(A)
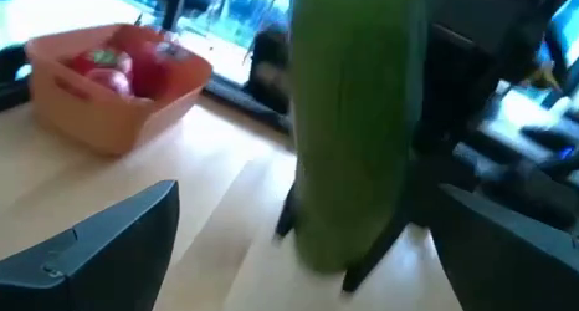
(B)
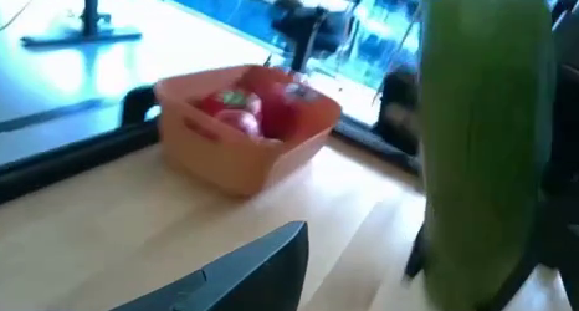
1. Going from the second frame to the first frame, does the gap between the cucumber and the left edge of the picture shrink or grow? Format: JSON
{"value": "shrink"}
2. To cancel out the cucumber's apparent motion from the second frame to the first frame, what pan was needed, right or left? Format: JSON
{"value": "left"}
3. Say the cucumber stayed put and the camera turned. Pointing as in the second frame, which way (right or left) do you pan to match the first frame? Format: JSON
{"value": "right"}
